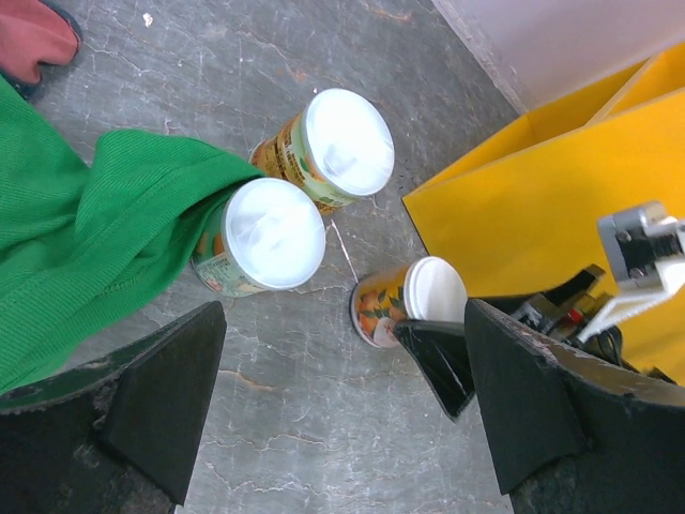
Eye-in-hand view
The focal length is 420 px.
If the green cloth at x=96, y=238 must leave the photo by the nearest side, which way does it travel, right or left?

left

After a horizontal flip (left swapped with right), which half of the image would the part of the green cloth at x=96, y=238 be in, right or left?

right

